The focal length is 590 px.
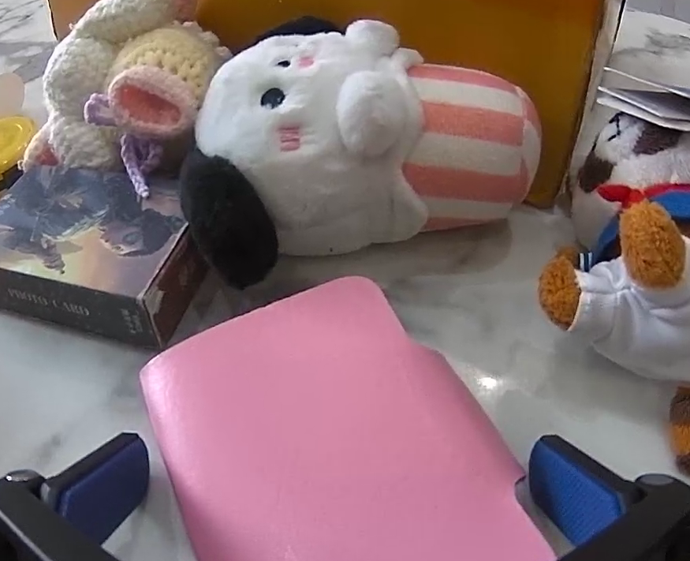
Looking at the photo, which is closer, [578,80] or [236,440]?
[236,440]

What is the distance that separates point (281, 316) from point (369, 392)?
0.096 feet

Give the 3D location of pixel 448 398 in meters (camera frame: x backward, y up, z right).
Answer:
(-0.123, -0.025, 0.022)

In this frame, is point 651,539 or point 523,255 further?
point 523,255

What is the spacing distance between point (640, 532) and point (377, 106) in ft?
0.403

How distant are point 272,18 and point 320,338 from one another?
15.7 cm

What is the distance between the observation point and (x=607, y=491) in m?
0.091

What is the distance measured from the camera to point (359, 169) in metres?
0.165

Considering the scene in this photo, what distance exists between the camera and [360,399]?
0.123 m

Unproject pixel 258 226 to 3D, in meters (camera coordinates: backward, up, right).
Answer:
(-0.164, 0.015, -0.024)

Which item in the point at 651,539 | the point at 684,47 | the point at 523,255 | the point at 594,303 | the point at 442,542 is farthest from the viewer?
the point at 684,47

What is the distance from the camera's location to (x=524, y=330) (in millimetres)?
175

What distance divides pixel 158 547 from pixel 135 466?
2.0 cm

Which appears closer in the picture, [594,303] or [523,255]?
[594,303]

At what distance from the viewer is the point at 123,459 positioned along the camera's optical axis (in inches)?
4.48

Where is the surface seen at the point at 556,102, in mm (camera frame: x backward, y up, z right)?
(-189, 62, 72)

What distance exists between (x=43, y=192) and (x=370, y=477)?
0.511ft

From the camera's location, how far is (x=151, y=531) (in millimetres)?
121

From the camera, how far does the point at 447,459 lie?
11.4 centimetres

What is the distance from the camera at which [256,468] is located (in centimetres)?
11.4

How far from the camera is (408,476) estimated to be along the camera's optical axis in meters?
0.112

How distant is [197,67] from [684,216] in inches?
6.43

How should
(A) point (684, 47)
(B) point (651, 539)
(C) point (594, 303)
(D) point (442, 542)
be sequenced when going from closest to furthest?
(B) point (651, 539), (D) point (442, 542), (C) point (594, 303), (A) point (684, 47)
